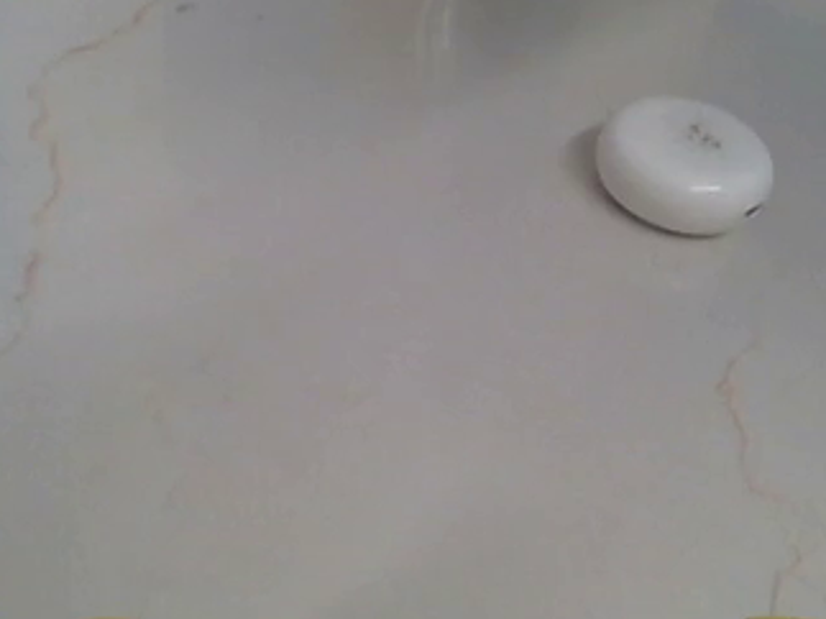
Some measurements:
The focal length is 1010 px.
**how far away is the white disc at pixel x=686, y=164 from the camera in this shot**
It's 27.0 cm away.

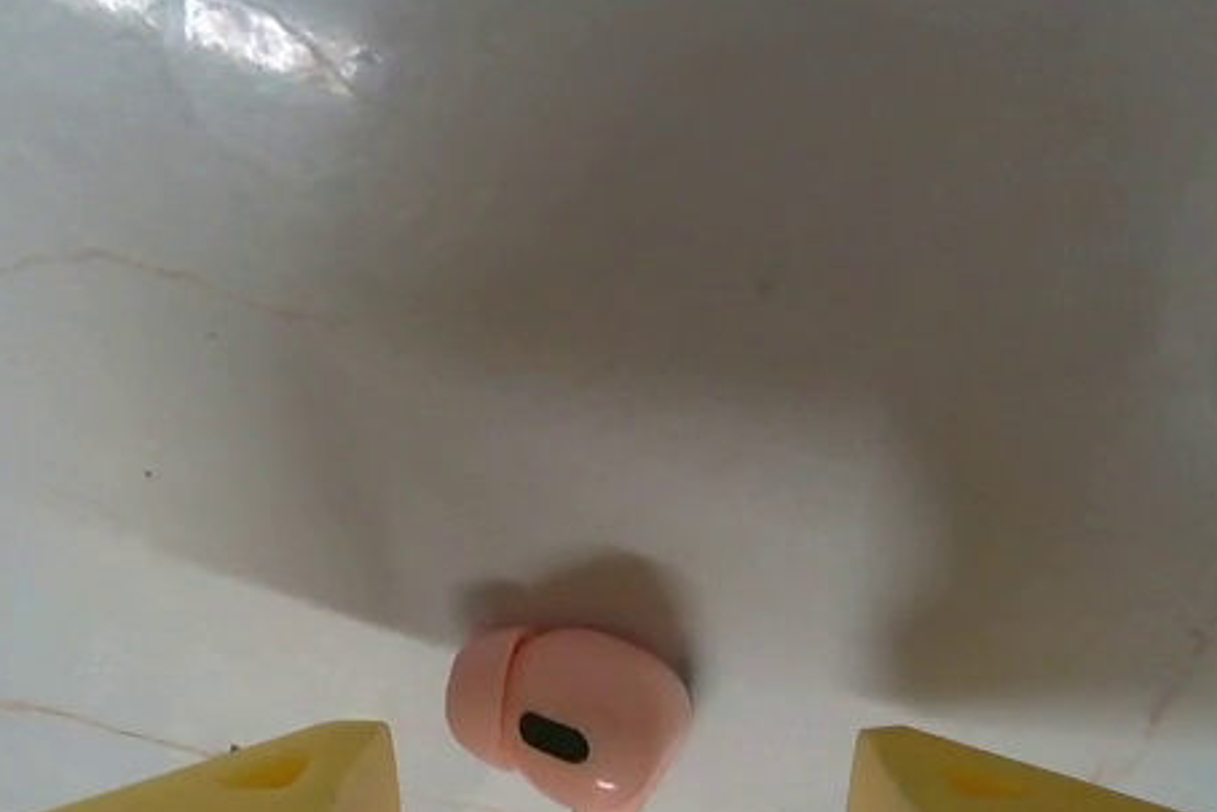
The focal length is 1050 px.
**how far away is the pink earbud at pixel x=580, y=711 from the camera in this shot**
It's 9.3 cm away.

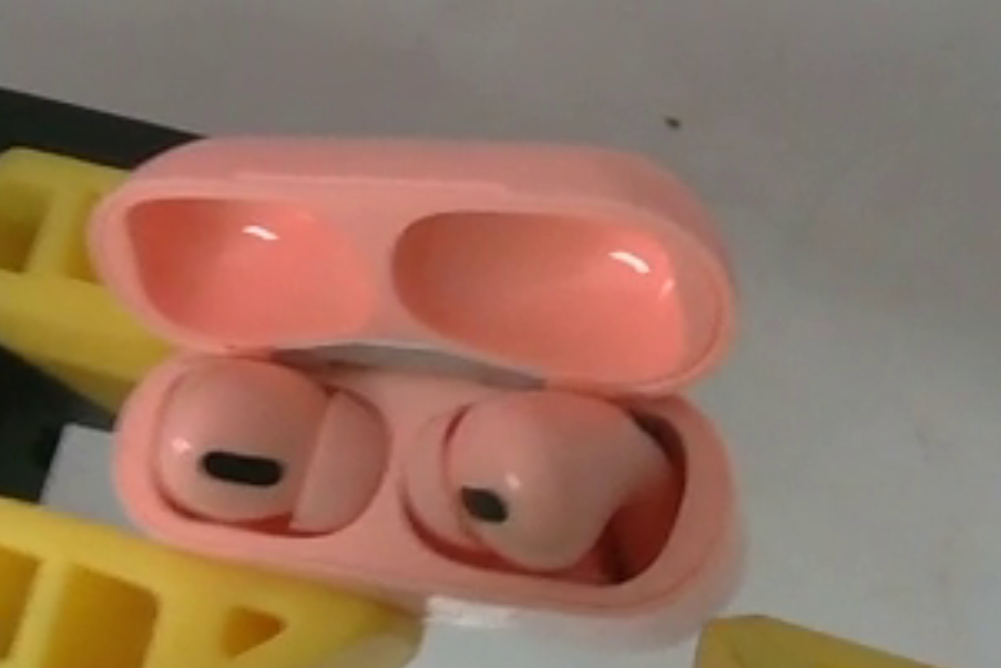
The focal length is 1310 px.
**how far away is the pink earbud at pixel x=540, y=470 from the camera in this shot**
It's 10.5 cm away.

